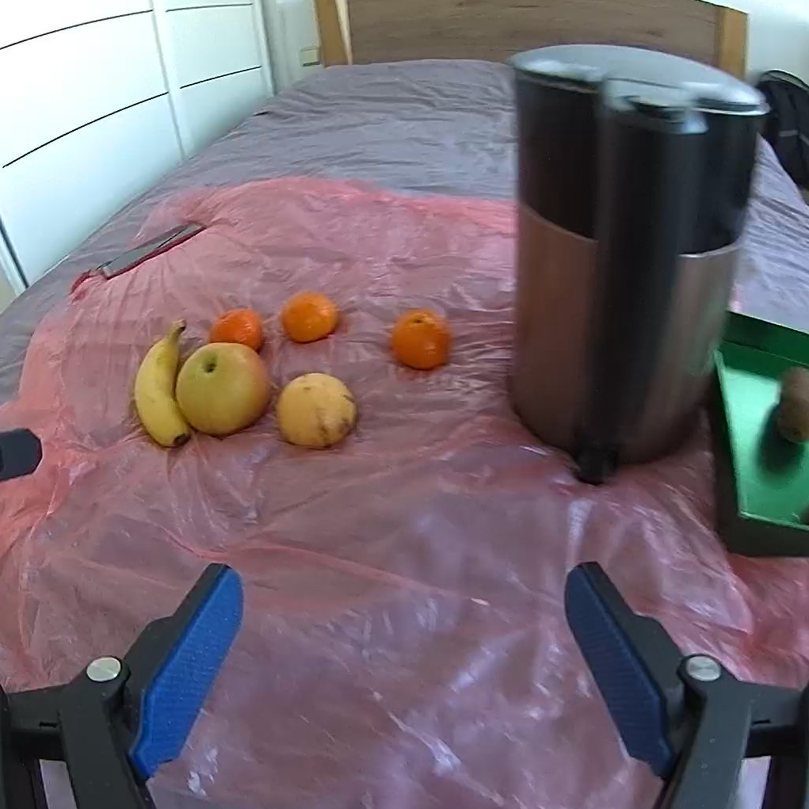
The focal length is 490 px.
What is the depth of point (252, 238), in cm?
50.1
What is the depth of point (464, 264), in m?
0.424
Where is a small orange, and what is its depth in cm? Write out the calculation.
Position in the image: (419, 337)
Opposite edges: (391, 339), (450, 339)
Apparent size = 450 - 391 = 59 px
Physical size ≈ 4.3 cm
Depth = focal length × physical size / apparent size = 490 × 4.3 / 59 = 35.7 cm
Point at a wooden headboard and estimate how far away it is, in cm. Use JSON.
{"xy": [384, 19], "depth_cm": 127.2}
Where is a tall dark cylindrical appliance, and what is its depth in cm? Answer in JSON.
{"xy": [635, 144], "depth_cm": 11.1}
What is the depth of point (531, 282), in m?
0.255
